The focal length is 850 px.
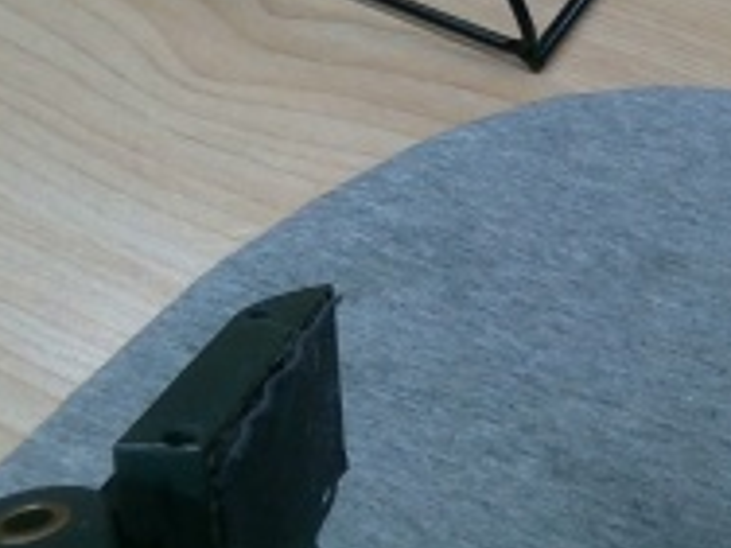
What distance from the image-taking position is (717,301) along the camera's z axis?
0.494 ft

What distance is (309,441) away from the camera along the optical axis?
88 mm

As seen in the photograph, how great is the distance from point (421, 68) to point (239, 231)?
0.189 feet

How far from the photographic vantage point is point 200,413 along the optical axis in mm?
73

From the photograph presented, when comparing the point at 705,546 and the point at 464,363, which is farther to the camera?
the point at 464,363

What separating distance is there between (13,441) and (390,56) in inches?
4.41

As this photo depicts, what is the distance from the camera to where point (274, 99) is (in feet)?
0.65

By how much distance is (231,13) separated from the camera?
0.709ft

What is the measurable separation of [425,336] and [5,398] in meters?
0.08

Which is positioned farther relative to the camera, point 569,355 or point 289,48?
point 289,48

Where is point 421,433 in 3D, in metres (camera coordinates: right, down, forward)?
(0.010, 0.028, 0.147)

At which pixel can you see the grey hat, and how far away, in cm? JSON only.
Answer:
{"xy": [682, 305], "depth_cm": 15.1}

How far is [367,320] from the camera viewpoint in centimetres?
16.0

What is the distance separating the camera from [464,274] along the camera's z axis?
16.1 cm

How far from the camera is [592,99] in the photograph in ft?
0.58

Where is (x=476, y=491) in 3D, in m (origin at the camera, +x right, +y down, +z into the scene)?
(0.019, 0.036, 0.140)

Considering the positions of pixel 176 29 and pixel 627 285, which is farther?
pixel 176 29

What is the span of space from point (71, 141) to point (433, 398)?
103 millimetres
